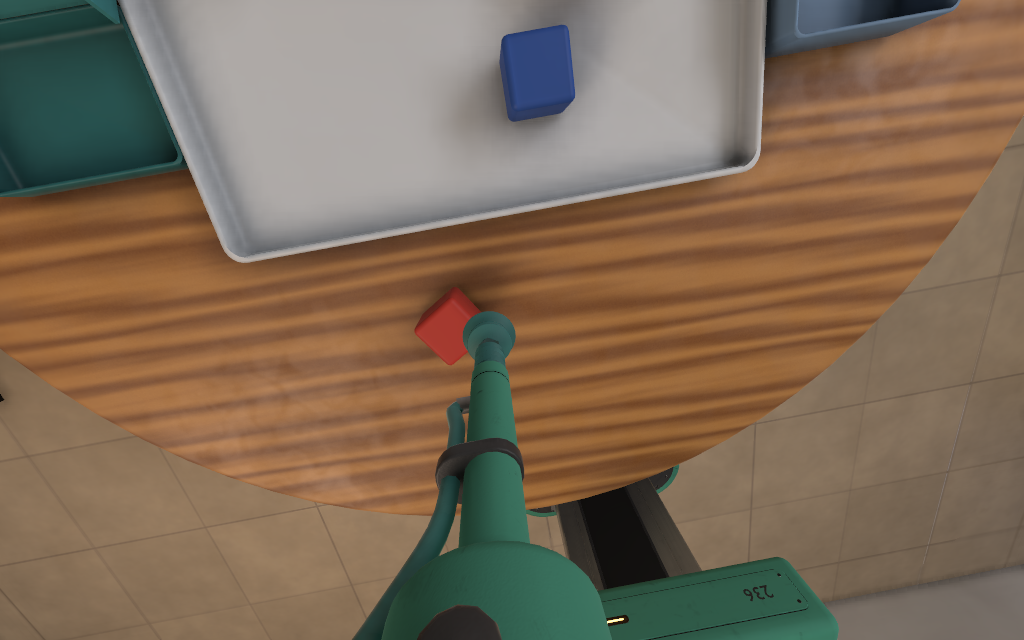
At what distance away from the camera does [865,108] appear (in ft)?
1.141

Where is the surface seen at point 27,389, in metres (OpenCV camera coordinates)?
(-1.459, 0.209, 1.119)

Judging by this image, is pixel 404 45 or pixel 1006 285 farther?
pixel 1006 285

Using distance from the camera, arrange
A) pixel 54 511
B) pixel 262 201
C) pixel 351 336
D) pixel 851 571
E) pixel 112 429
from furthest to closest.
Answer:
1. pixel 851 571
2. pixel 54 511
3. pixel 112 429
4. pixel 351 336
5. pixel 262 201

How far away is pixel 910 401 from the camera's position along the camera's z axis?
4.440 ft

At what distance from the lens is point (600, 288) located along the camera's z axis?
386 millimetres

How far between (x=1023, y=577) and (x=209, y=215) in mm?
3092

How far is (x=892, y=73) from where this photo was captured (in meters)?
0.340

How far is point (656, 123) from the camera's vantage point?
0.334 m

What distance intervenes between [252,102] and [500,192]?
217 millimetres

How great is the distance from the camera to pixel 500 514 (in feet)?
0.300

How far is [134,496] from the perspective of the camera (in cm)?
126.2

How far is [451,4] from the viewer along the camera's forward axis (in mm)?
297

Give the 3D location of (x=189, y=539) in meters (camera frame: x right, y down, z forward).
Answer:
(-1.158, 0.788, 1.334)

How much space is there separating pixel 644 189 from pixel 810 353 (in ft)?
0.952

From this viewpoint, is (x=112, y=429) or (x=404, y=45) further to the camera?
(x=112, y=429)

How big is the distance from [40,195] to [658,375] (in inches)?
24.12

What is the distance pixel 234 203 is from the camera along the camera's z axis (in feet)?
1.089

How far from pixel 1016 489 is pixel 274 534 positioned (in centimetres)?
295.1

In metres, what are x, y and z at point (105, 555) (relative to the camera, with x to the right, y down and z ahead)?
(-1.457, 0.844, 1.331)

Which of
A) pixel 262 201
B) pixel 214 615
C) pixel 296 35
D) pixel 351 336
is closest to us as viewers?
pixel 296 35

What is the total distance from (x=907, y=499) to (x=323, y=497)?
2180mm

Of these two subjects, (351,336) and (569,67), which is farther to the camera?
(351,336)
